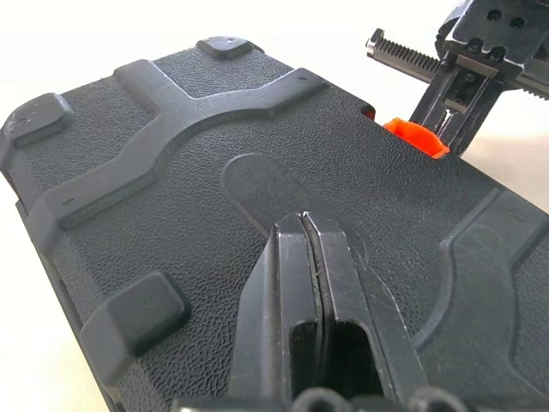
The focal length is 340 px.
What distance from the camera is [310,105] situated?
0.522ft

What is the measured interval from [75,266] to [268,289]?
83 millimetres

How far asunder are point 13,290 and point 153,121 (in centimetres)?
9.8

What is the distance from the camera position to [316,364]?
0.061 m

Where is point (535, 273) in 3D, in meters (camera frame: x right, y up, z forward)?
(0.090, -0.022, 0.115)

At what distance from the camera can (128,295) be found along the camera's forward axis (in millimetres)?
104

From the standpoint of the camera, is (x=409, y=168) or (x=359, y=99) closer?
(x=409, y=168)

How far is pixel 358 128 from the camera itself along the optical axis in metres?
0.150

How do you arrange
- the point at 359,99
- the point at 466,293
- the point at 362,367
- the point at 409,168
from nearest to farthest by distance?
the point at 362,367, the point at 466,293, the point at 409,168, the point at 359,99

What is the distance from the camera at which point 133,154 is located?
137 mm

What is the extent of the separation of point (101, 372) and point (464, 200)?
0.135 meters

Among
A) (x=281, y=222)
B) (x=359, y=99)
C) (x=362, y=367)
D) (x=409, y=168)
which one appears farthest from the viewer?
(x=359, y=99)

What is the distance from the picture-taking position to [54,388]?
0.125 metres

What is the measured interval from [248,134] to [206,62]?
0.061m

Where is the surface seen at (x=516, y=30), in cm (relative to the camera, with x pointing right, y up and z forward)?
(10.1, 7.4, 13.8)

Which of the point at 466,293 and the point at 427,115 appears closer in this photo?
the point at 466,293

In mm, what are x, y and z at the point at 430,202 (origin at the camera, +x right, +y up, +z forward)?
(58, 2, 124)

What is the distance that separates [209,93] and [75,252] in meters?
0.092

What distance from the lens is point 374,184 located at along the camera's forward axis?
0.423 ft

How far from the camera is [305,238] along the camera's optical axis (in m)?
0.076

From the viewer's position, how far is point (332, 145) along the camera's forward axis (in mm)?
143

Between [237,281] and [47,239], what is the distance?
0.071 m
